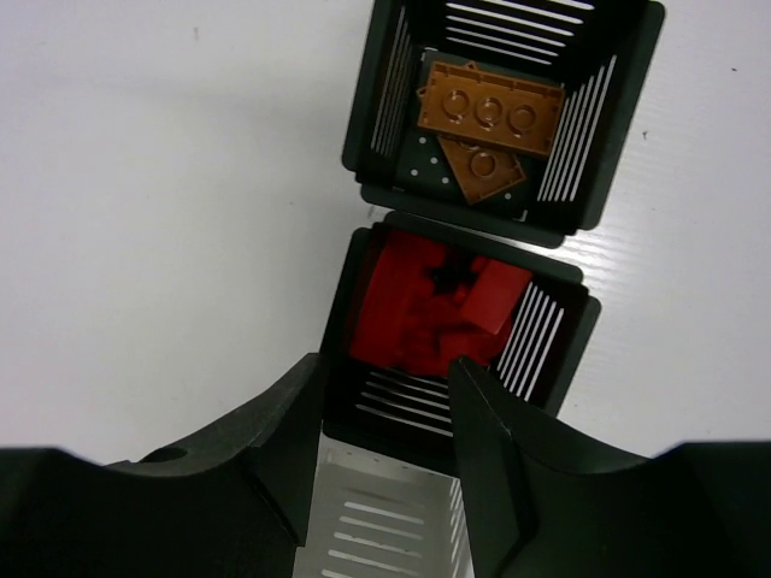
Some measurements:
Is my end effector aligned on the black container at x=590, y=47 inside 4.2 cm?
No
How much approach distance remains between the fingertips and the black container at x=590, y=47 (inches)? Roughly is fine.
4
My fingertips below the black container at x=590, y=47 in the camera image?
Yes
